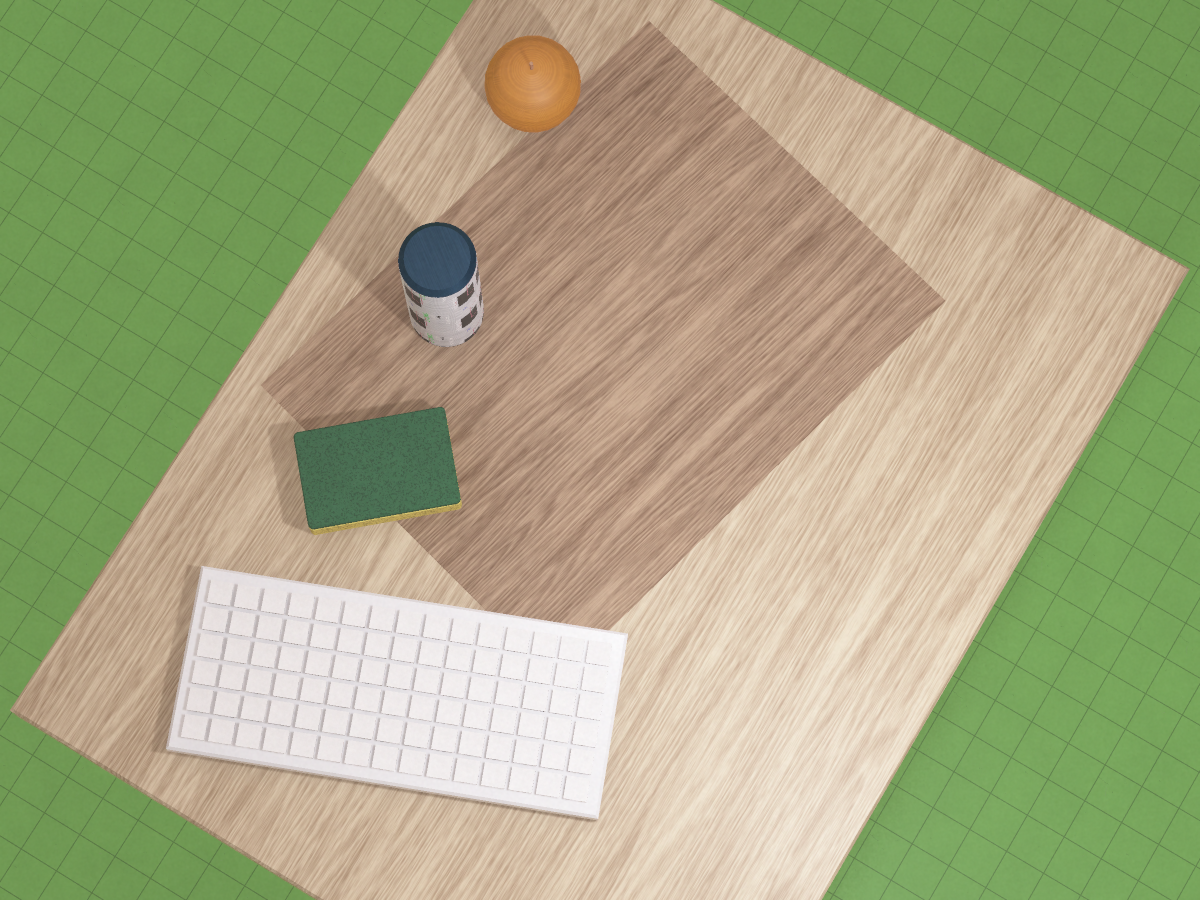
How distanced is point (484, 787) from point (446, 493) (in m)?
0.206

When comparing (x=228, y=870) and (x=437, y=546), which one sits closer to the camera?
(x=437, y=546)

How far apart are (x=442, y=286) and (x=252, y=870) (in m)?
0.990

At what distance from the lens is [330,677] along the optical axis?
7.055ft

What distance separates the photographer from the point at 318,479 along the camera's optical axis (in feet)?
7.124

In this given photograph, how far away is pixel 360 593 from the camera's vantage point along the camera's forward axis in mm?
2164

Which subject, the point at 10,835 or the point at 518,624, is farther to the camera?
the point at 10,835

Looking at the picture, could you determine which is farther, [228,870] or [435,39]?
[435,39]

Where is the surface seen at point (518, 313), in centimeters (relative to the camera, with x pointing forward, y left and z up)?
(222.5, 5.8, 9.7)

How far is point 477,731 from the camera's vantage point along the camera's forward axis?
2.141m

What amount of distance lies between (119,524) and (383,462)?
2.876 feet

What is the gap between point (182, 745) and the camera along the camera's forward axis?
2140 mm

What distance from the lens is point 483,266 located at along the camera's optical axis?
2.233 m

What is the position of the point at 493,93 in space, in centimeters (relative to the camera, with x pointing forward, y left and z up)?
(221.4, 7.6, 25.3)

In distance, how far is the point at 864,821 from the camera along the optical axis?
214.1 centimetres

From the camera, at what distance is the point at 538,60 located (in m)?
2.203

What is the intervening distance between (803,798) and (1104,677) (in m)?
0.879
